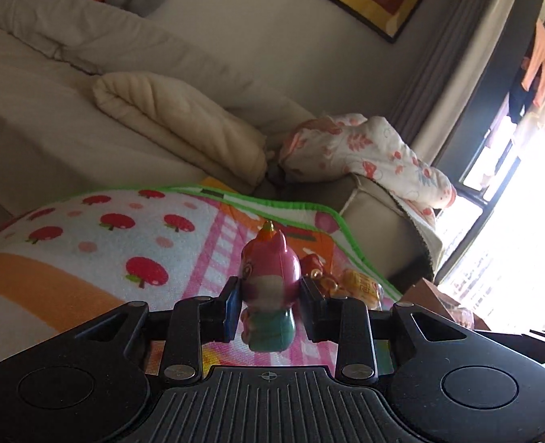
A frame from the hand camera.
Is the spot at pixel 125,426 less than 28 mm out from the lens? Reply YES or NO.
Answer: NO
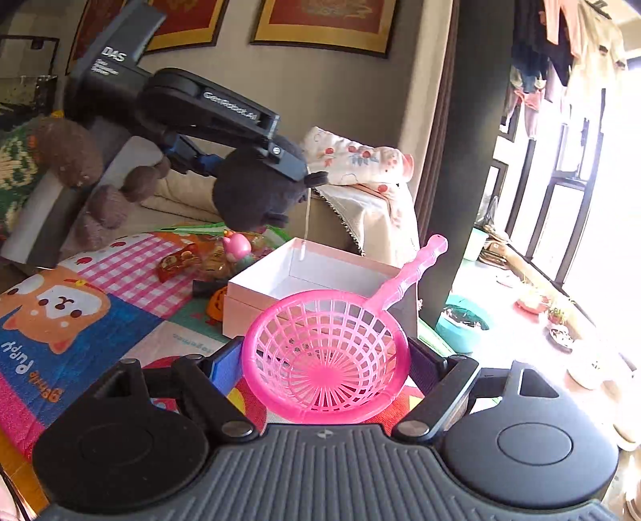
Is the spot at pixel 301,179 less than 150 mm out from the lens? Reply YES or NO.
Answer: NO
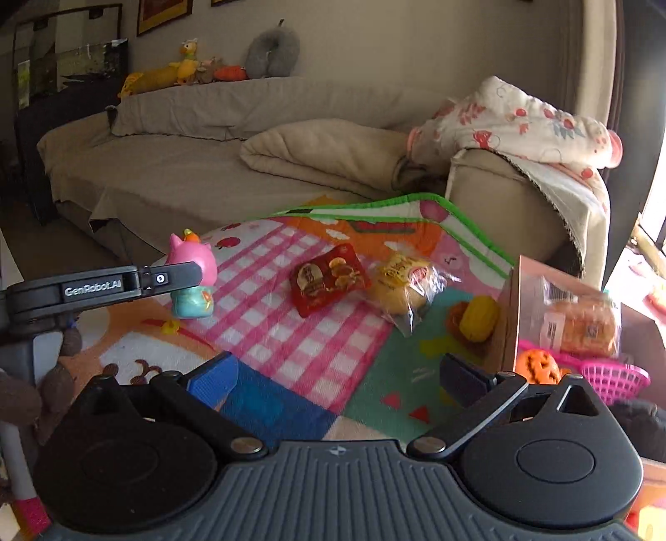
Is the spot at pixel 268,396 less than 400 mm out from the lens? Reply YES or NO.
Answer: YES
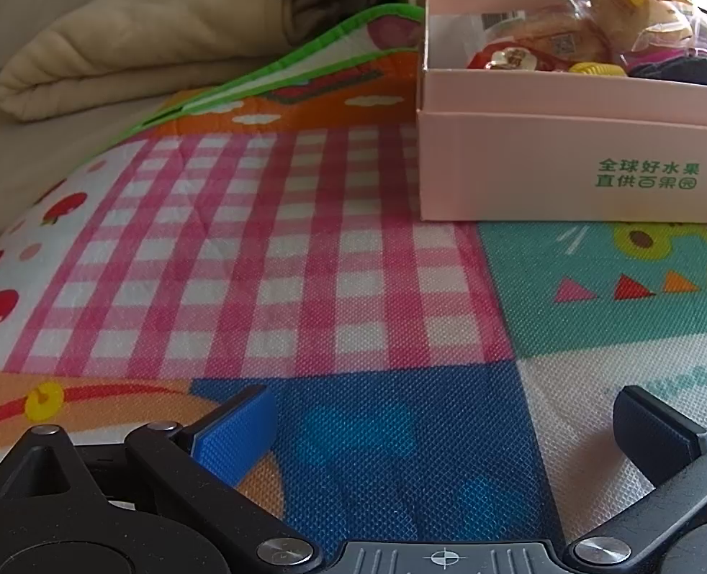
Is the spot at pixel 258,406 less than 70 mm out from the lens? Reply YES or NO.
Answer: NO
